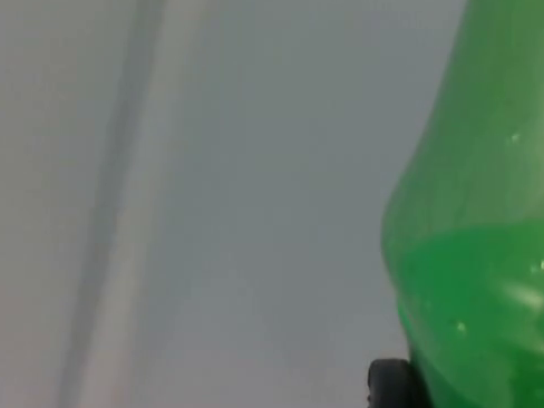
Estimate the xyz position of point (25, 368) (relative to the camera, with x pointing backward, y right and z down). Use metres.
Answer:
(-0.287, -0.103, 0.069)

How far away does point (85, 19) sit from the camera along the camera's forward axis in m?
0.252

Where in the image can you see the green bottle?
(520,251)

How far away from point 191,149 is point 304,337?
0.090 meters

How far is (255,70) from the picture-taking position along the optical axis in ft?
0.841

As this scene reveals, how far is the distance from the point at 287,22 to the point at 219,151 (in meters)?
0.055

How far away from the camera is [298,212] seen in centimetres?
26.8

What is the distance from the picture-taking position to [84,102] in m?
0.263

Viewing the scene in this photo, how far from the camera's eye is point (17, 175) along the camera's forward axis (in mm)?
259

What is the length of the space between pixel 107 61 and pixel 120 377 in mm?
136

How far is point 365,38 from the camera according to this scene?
0.813 feet

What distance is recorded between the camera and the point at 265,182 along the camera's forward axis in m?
0.267

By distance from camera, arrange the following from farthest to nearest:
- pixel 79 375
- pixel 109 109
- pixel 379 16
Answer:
pixel 79 375
pixel 109 109
pixel 379 16

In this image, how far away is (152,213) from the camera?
10.99 inches

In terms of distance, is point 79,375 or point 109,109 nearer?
point 109,109

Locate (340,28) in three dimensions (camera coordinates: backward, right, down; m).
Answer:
(-0.248, 0.025, -0.063)

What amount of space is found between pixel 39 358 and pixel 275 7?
173 mm
